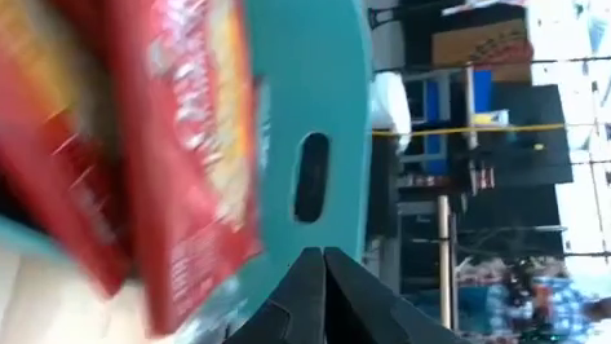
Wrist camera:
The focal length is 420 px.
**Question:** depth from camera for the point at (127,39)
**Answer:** About 0.12 m.

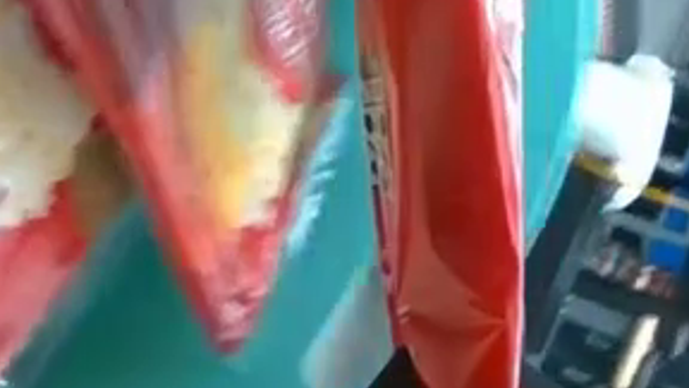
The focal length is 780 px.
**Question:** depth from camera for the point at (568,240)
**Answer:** About 2.11 m.

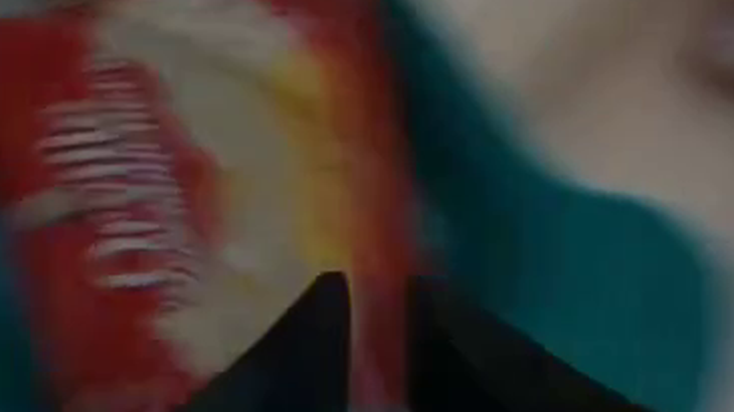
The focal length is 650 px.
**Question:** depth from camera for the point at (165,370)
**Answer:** About 0.17 m.

